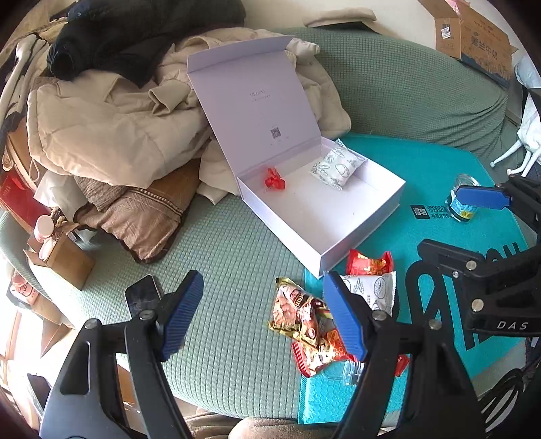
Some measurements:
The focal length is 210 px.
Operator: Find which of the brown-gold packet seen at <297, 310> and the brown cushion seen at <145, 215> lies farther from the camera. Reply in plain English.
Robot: Looks like the brown cushion.
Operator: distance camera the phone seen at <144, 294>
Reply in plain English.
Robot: The phone seen at <144, 294> sits about 29.1 centimeters away.
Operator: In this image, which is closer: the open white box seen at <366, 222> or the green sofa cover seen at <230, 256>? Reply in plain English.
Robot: the open white box
